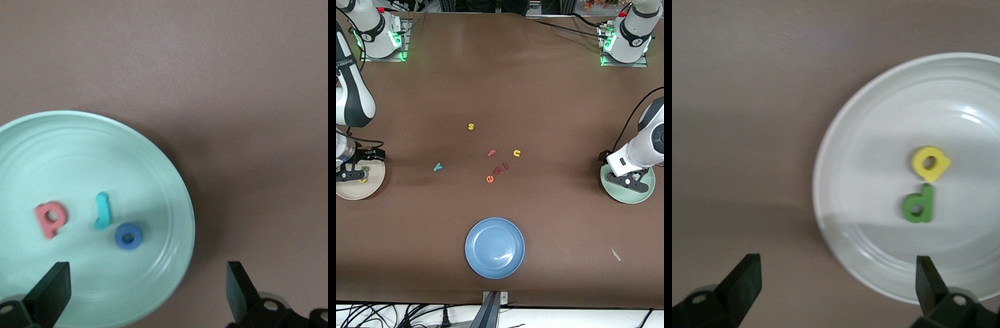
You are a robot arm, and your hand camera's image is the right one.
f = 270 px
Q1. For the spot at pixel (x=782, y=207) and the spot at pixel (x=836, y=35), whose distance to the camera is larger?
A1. The spot at pixel (x=782, y=207)

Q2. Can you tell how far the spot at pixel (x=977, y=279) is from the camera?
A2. 8.4 inches

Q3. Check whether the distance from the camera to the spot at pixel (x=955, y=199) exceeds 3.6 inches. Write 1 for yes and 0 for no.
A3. 1

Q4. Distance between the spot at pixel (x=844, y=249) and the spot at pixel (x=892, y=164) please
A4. 3.1 inches

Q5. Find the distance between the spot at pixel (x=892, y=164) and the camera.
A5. 8.2 inches

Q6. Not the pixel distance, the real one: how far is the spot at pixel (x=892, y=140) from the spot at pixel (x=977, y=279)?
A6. 5.5 inches

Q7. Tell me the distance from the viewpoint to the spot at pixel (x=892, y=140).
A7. 8.0 inches

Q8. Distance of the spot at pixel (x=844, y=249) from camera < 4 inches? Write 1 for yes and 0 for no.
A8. 0

